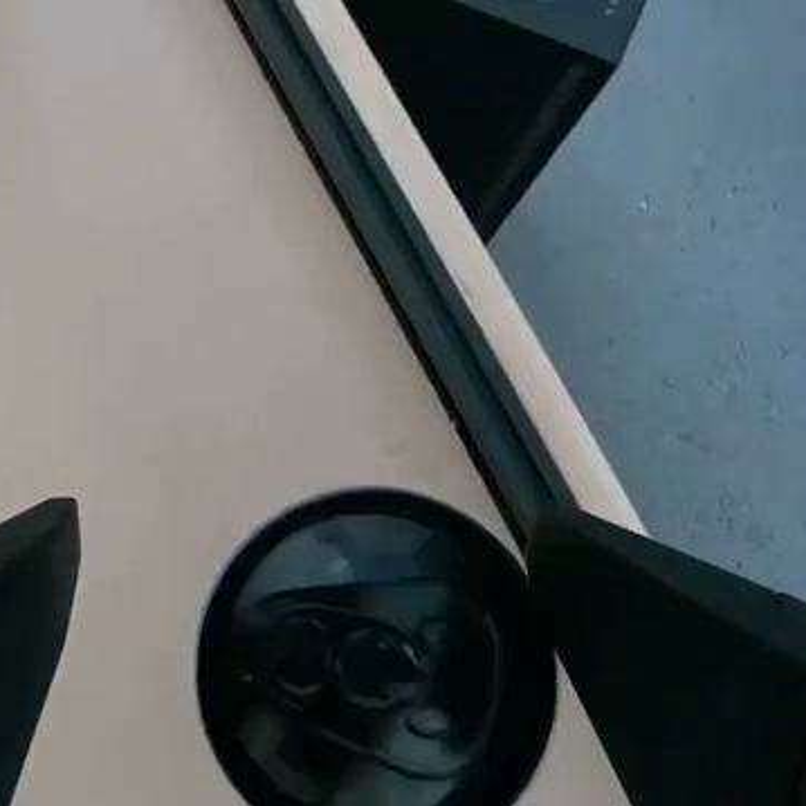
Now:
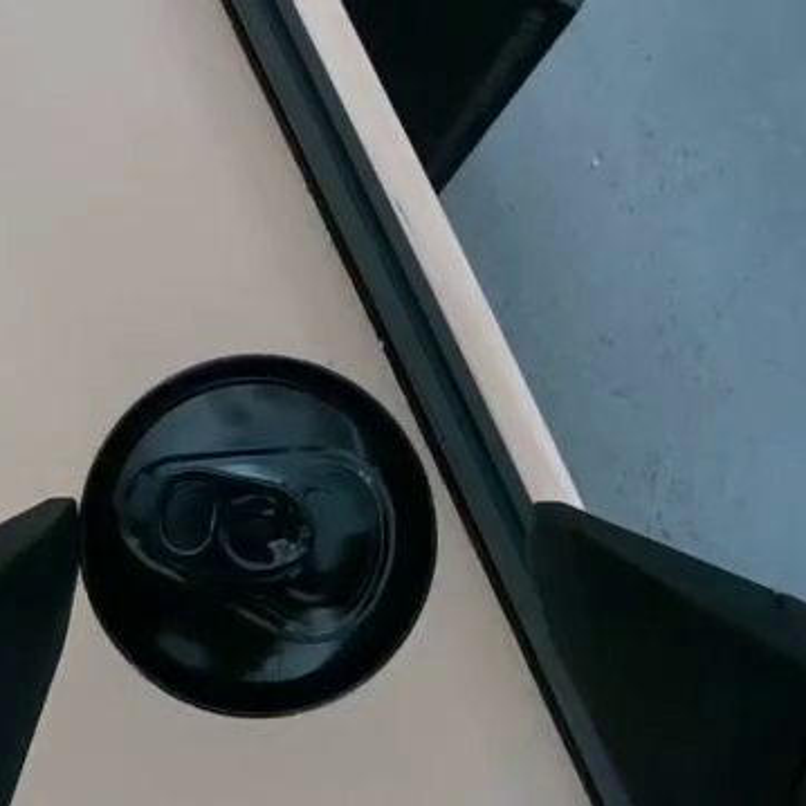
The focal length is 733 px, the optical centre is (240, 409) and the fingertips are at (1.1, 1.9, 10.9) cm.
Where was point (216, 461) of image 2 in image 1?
[324, 595]
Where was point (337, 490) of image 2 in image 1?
[448, 621]
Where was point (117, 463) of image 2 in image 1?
[230, 601]
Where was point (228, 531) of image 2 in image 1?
[343, 668]
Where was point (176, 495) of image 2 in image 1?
[288, 631]
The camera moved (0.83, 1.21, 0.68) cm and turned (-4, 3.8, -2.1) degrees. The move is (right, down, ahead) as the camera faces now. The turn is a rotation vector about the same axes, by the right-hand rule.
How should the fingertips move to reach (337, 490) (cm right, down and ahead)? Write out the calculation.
Same point in image 1: (448, 621)
Lens distortion: small
Corrected for the turn = (448, 621) rotated by (4, -3.8, 2.1) degrees = (387, 570)
Disparity in y = 570 - 490 = 80 px
Pixels from centre = 570 - 409 = 161 px
Depth = (focal length × move down - pixels from centre × move ahead) / disparity = (733 × 1.21 - 161 × 0.68) / 80 = (886.93 - 109.48) / 80 = 777.45 / 80 = 9.7 cm
Right of the camera = (x - centre x) × depth / focal length = (337 - 240) × 9.7 / 733 = 1.3 cm
Down from the camera = (y - centre y) × depth / focal length = (490 - 409) × 9.7 / 733 = 1.1 cm
From the fingertips = (right, down, depth) - fingertips = (1.3, 1.1, 9.7) - (1.1, 1.9, 10.9) = (0.2, -0.8, -1.2) cm
Between the fingers? maybe
